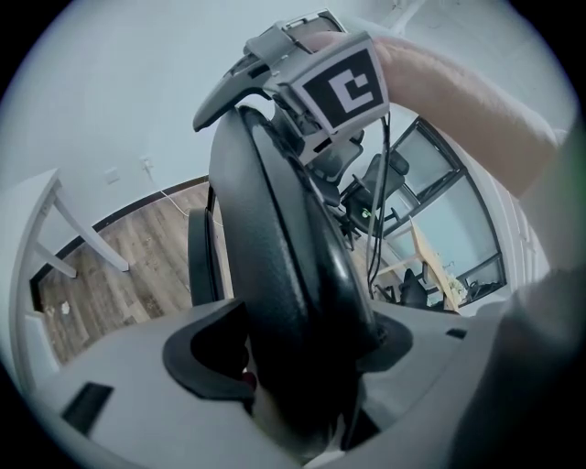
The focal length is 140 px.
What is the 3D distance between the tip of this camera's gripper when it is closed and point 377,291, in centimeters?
191.7

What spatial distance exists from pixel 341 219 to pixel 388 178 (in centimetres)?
79.3

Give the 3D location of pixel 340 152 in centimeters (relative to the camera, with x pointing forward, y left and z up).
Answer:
(135.7, -53.8, 88.3)

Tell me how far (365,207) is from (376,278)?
38.86 inches

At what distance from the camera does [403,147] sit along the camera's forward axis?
1.460m

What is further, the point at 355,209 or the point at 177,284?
the point at 355,209

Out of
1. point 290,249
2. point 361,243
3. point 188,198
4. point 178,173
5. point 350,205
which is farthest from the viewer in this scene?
point 361,243

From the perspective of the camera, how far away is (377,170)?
132.7cm

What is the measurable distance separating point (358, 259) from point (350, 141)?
1.442m

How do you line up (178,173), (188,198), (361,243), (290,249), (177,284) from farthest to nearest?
(361,243)
(188,198)
(178,173)
(177,284)
(290,249)

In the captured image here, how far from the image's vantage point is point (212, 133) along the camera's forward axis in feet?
2.939

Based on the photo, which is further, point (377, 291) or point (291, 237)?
point (377, 291)

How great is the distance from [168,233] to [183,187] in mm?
472

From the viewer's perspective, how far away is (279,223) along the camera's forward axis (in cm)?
7.3

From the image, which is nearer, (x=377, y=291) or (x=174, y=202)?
(x=174, y=202)

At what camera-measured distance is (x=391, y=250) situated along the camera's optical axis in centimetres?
219.4

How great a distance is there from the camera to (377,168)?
1.315 meters

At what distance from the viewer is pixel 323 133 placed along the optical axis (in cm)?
10.2

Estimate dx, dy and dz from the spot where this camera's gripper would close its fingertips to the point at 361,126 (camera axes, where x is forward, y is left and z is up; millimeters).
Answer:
(-10, -56, 150)

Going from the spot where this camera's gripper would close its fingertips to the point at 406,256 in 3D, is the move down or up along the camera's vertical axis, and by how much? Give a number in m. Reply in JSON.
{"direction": "down", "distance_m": 0.404}

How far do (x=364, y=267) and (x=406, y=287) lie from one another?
0.600 metres

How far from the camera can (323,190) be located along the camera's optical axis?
1.192 metres

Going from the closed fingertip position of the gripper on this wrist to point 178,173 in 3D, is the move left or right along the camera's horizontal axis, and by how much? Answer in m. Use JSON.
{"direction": "left", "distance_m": 0.951}

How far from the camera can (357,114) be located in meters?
0.080

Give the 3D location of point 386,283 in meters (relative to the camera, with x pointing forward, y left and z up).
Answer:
(1.721, -1.397, -0.754)

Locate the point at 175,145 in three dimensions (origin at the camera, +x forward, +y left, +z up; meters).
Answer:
(0.719, 0.838, 0.629)

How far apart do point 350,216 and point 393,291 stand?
4.031ft
